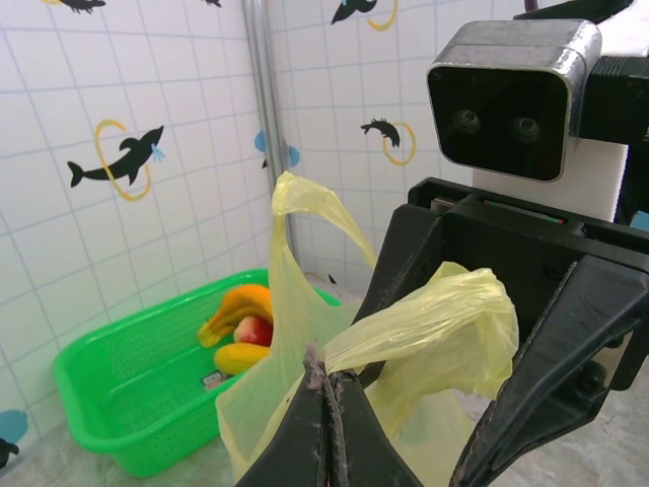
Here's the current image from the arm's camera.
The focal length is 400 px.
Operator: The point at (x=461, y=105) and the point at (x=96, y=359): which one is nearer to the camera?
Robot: The point at (x=461, y=105), by the look of it.
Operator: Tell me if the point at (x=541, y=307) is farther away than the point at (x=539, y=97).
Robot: Yes
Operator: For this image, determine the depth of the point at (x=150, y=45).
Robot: Somewhere near 63 centimetres.
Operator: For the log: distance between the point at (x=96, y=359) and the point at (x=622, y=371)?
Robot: That's roughly 65 centimetres.
